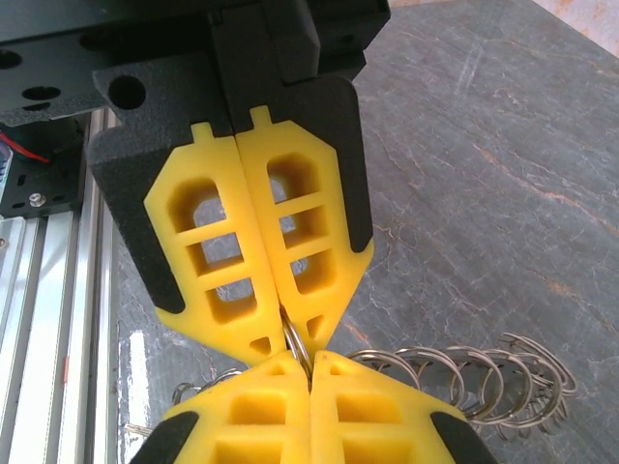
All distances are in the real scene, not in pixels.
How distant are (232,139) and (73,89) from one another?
0.038m

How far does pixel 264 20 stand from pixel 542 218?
0.377 meters

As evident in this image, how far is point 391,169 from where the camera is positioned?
1.321ft

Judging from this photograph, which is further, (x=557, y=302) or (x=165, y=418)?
(x=557, y=302)

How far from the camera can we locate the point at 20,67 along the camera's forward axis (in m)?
0.066

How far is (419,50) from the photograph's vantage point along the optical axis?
55.6 centimetres

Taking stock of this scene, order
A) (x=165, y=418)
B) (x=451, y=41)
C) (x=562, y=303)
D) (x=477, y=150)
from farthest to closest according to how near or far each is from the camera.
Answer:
(x=451, y=41), (x=477, y=150), (x=562, y=303), (x=165, y=418)

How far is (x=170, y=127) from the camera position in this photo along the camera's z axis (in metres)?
0.069

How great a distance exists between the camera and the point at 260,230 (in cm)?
8.1

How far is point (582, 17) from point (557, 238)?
482 millimetres

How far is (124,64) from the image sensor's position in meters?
0.073

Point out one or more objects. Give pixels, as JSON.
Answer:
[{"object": "keyring", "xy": [299, 343]}]

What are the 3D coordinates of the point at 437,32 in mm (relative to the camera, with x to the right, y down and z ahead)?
(197, -311, 593)

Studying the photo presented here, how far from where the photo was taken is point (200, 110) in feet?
0.229

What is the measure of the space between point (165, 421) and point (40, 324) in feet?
0.990

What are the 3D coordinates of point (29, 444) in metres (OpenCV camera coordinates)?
(-0.184, 0.139, 0.243)

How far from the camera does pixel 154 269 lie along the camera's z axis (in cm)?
7.6

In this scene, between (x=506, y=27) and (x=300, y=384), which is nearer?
(x=300, y=384)
